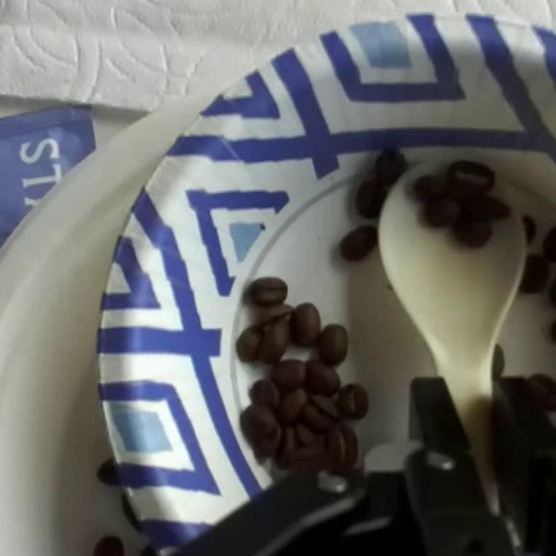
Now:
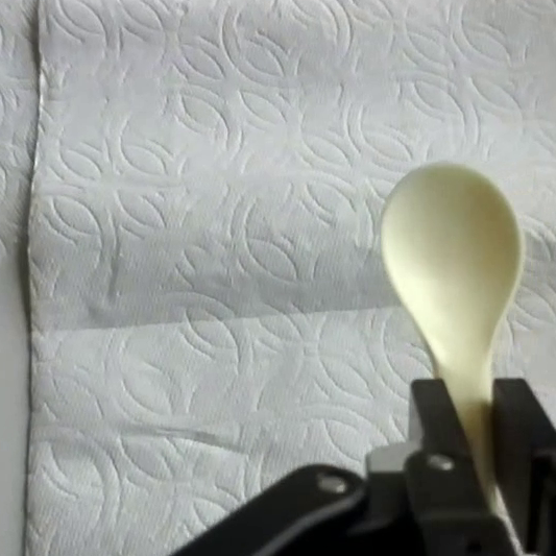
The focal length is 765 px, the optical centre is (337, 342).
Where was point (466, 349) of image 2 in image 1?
moved
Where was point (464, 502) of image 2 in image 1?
on the gripper
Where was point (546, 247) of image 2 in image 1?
out of view
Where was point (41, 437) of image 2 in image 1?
out of view
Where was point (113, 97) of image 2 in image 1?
out of view
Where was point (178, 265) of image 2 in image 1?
out of view
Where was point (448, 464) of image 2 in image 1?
on the gripper
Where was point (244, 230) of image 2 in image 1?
out of view
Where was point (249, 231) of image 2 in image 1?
out of view
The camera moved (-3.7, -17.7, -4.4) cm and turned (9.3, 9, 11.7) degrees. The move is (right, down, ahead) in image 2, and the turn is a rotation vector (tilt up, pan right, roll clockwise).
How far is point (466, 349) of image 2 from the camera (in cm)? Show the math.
Match in image 1: it moved, so can't triangulate
Estimated depth ≈ 17.6 cm
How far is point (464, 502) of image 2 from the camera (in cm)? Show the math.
Match in image 1: it moves with the camera, so can't triangulate
Estimated depth ≈ 11.5 cm
